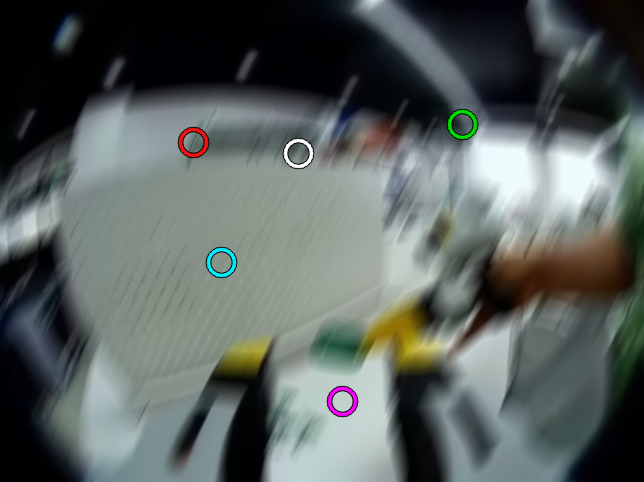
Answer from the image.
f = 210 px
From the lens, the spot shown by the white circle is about 3.03 m away.
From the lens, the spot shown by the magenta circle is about 0.27 m away.
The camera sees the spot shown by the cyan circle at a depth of 0.31 m.
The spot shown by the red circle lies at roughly 2.02 m from the camera.
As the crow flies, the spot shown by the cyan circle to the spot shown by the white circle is 3.10 m.
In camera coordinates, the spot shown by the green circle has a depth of 4.05 m.
